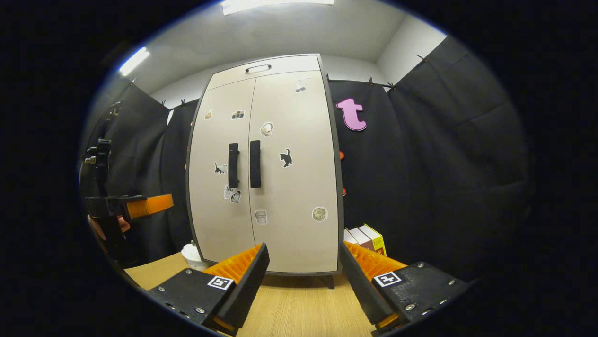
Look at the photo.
The depth of the surface at (349, 222) exceeds that of the surface at (225, 268) by 31 inches.
The estimated distance from the surface at (257, 237) to the surface at (225, 268) is 14 inches.
Relative to the camera, the surface at (212, 250) sits at a depth of 16 inches.
In camera coordinates, the surface at (257, 237) has a depth of 16 inches.
Measured from the camera, the surface at (198, 142) is 18 inches away.
The real-world distance between the surface at (349, 222) and the surface at (212, 250) is approximately 31 inches.
